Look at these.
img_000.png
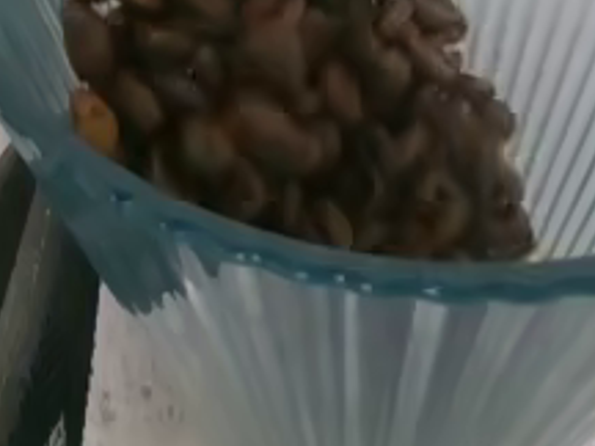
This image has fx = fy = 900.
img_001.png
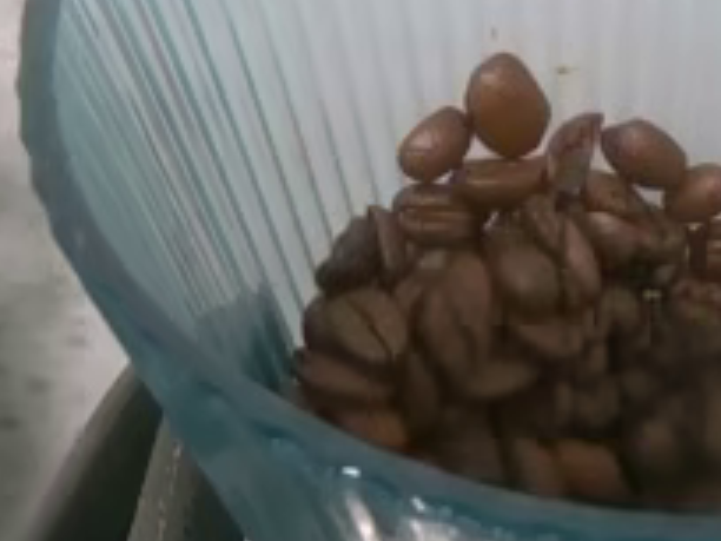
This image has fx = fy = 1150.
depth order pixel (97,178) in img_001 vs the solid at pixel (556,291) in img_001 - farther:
The solid at pixel (556,291) in img_001.
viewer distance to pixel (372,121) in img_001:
0.132 meters.
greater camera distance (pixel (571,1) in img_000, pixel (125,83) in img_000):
Pixel (571,1) in img_000.
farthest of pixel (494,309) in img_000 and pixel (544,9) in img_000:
Pixel (544,9) in img_000.
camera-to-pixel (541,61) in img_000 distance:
0.144 meters.
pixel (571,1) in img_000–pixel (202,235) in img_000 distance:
0.091 meters.
